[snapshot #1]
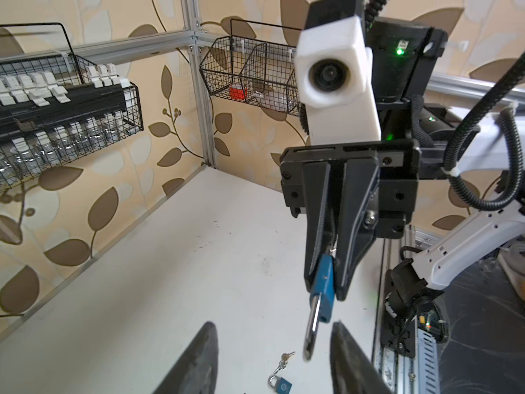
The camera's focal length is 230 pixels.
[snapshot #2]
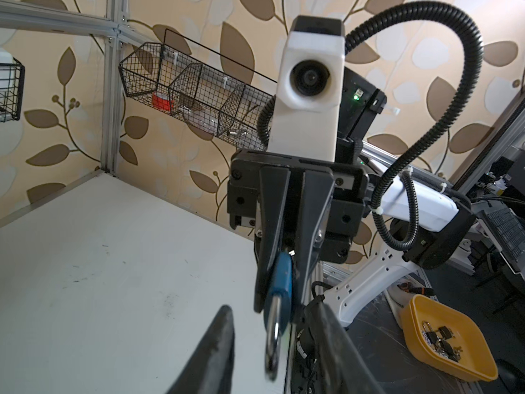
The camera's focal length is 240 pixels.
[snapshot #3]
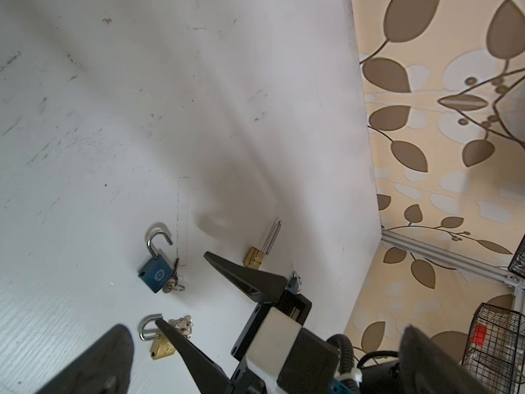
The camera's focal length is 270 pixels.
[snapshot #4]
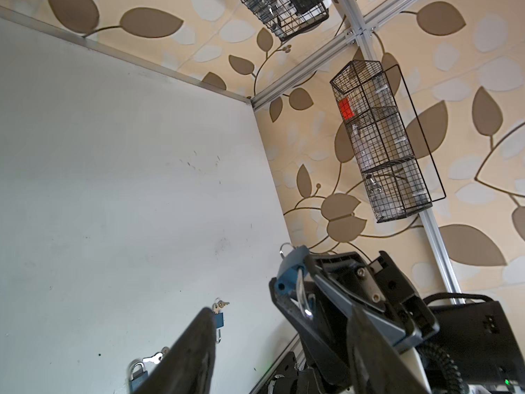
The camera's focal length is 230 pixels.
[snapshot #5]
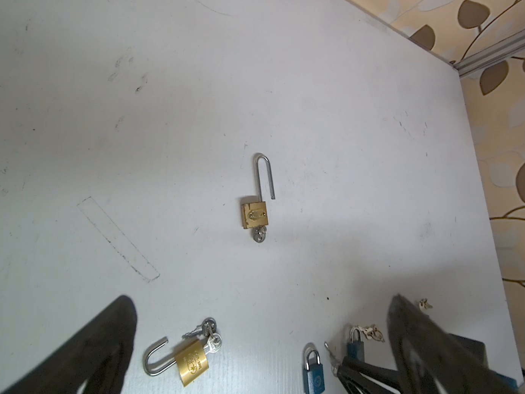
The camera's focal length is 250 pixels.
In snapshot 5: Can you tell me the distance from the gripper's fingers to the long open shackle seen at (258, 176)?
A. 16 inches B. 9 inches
B.

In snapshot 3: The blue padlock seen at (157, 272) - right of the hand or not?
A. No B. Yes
A.

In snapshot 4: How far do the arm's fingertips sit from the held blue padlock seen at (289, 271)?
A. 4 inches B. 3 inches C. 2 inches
C.

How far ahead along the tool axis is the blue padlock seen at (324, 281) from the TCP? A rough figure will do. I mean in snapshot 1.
1 inch

